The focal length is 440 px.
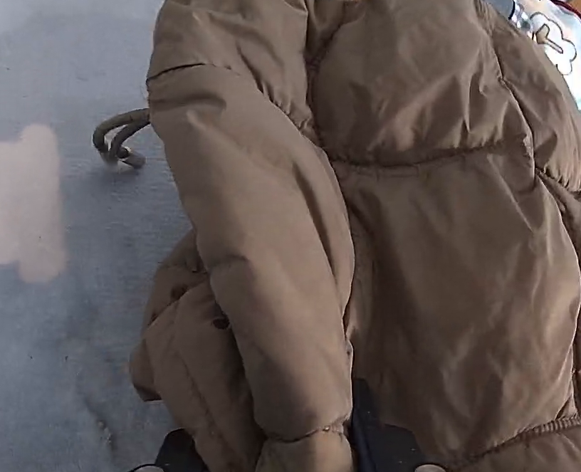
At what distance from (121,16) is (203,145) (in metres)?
0.23

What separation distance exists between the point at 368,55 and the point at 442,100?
2.8 cm

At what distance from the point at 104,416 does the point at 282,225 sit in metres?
0.10

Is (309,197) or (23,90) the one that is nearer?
(309,197)

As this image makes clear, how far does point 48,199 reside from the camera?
169mm

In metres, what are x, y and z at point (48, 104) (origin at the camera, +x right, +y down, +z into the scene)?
(-0.122, -0.070, 0.193)

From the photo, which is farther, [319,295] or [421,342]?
[421,342]

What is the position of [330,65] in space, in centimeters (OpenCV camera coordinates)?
(1.3, -5.6, 13.6)

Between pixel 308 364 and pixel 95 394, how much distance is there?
0.10 meters

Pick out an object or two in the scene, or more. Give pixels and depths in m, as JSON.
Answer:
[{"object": "brown quilted puffer jacket", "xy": [436, 195], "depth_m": 0.132}]

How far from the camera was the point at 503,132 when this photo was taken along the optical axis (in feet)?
0.45

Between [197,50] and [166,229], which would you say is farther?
[166,229]

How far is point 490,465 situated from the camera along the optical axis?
0.11 metres

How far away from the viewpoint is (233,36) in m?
0.11

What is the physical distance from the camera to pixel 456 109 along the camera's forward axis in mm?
133

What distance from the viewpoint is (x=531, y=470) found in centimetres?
11.0

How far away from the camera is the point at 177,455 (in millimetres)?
81

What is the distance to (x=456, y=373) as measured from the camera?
118 mm
